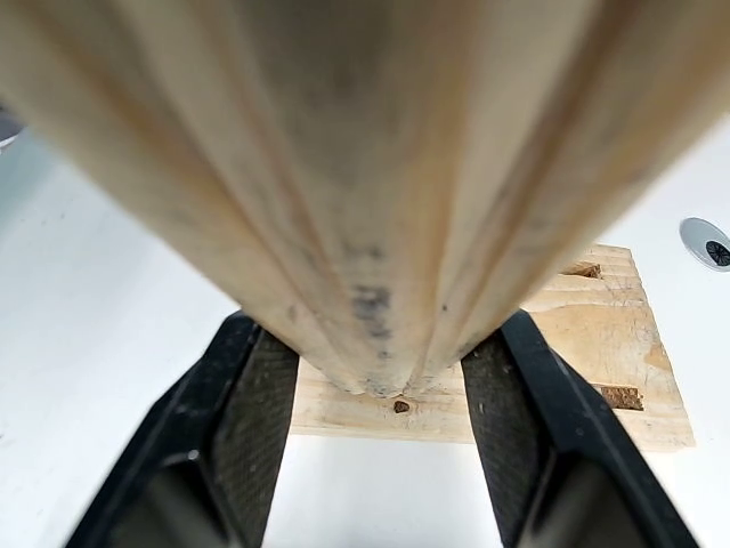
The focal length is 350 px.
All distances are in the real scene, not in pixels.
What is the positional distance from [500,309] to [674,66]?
4.1 cm

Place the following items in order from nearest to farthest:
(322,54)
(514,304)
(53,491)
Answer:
(322,54) → (514,304) → (53,491)

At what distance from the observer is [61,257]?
0.695ft

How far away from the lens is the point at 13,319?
192 millimetres

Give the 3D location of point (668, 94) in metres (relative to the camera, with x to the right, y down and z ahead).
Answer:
(0.034, -0.022, 0.039)

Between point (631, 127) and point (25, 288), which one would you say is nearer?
point (631, 127)

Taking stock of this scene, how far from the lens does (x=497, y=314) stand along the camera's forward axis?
0.07 meters

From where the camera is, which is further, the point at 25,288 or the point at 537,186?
the point at 25,288

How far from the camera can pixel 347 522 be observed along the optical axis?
0.17 m

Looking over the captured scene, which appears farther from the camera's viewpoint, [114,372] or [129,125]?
[114,372]

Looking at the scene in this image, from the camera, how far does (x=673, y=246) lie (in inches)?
10.82

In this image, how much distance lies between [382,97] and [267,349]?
50 mm

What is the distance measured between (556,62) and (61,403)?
0.24 metres

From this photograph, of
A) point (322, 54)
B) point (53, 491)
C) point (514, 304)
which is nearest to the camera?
point (322, 54)

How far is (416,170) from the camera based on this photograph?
0.04m

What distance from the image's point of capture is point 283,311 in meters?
0.06

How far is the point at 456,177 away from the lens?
4.5 cm

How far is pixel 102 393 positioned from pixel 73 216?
0.401ft

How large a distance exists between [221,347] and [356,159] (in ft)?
0.14

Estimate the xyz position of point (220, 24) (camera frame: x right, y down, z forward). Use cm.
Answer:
(-1.5, -2.6, 3.5)

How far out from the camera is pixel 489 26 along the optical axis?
1.39 inches

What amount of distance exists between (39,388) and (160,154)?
21.2 centimetres

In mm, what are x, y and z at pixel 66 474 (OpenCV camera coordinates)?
(-146, 91, 164)
